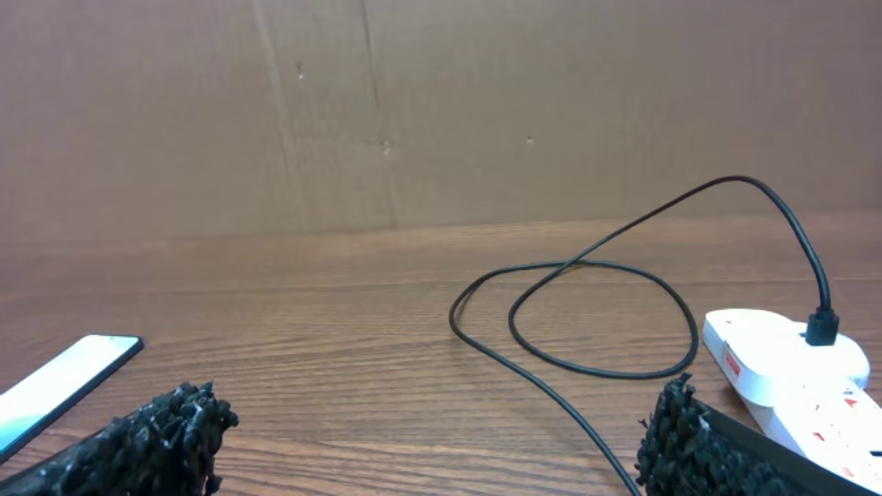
Along the approach direction, how far is the white adapter past the fingertips? Estimated 0.139 metres.
Exercise: find the lateral displacement from the fingertips to the white adapter. Maybe 0.216 metres right.
